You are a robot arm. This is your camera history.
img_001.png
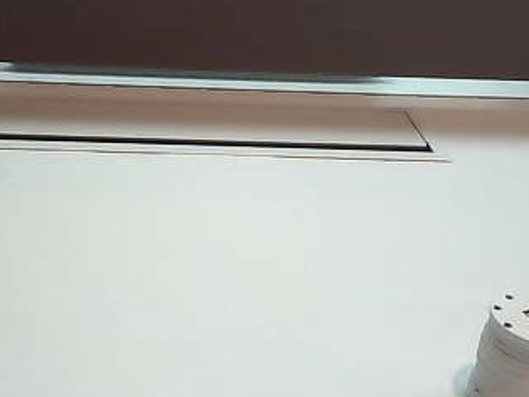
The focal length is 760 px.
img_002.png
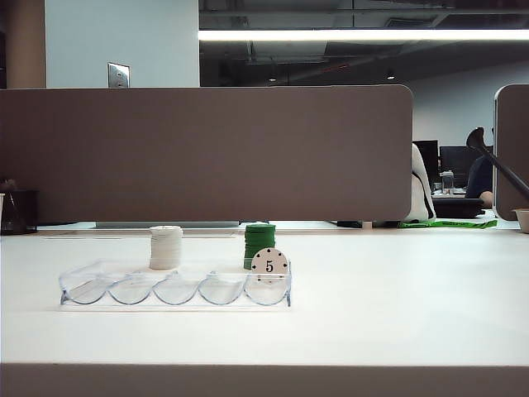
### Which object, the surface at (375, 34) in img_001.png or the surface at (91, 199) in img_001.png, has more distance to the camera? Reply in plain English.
The surface at (375, 34) in img_001.png, it's more distant.

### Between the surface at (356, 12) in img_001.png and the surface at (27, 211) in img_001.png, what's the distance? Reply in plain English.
Just about 35.7 centimeters.

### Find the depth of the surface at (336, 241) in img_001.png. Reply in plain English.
The camera is 48.5 centimeters from the surface at (336, 241) in img_001.png.

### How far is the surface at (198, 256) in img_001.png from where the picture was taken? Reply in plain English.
It's roughly 45.9 centimeters from the lens.

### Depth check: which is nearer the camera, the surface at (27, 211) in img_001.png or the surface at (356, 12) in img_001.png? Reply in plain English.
The surface at (27, 211) in img_001.png.

